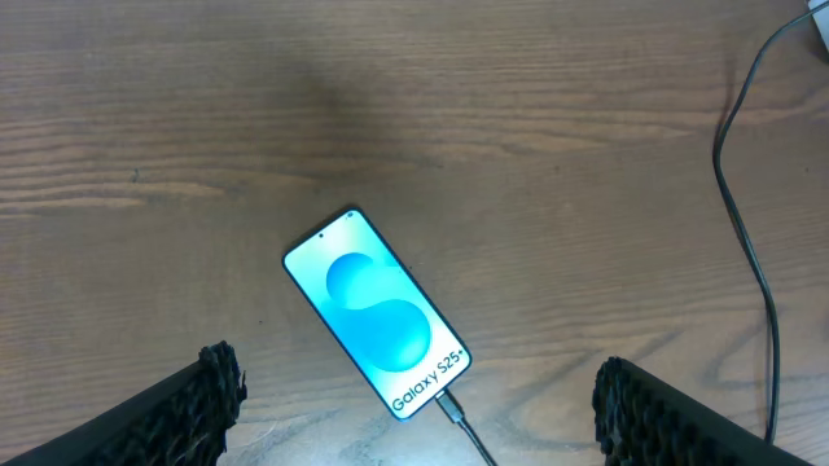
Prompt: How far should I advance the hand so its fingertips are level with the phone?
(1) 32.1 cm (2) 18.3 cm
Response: 2

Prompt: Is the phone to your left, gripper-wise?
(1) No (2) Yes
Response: 2

